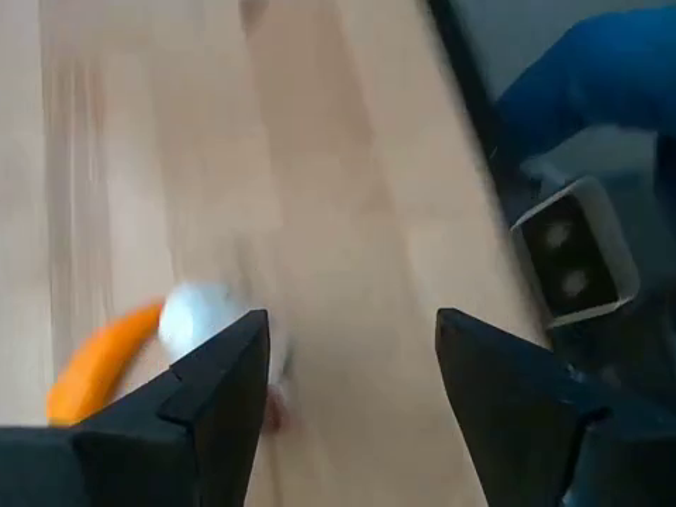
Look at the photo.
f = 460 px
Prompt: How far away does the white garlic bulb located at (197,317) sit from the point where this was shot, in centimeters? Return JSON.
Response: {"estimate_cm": 13.9}

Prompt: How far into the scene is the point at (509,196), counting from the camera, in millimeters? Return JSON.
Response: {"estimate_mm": 204}

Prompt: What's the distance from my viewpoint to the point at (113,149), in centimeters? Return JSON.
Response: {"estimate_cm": 18.6}

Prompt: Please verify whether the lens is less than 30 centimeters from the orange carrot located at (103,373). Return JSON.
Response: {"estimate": true}

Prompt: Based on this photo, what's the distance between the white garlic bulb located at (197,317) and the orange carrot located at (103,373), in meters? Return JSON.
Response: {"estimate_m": 0.042}

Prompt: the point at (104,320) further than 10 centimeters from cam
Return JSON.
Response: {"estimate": true}

